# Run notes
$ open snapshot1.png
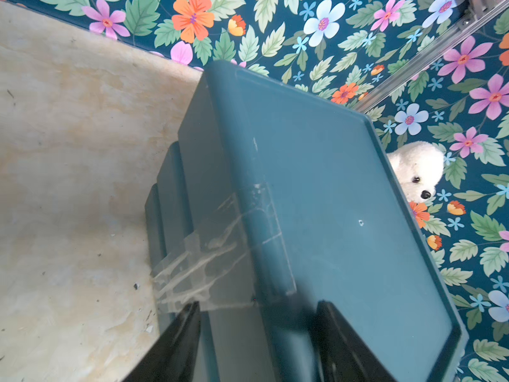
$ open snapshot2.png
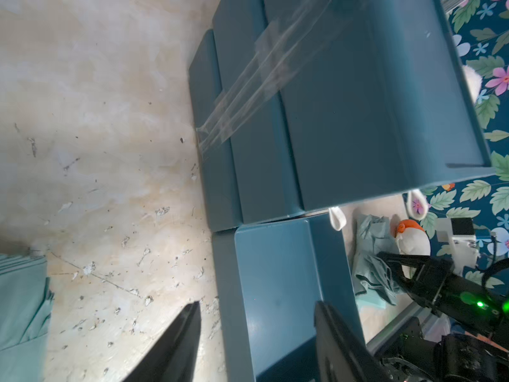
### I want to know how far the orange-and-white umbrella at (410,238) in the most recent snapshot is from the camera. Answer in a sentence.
I'd estimate 48.6 centimeters.

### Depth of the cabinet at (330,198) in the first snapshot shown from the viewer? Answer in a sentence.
It's roughly 14.1 centimeters from the lens.

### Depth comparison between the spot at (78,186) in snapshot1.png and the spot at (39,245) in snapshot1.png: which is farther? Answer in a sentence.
The spot at (78,186) in snapshot1.png sits farther back.

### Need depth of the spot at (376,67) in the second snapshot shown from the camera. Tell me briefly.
Looks like 9.7 centimeters.

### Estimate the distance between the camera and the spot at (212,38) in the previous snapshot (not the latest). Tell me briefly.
About 42.0 centimeters from the camera.

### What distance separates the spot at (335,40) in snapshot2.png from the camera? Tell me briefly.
Maybe 11.3 centimeters.

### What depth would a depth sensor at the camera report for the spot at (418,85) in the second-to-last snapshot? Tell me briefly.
Estimated at 61.7 centimeters.

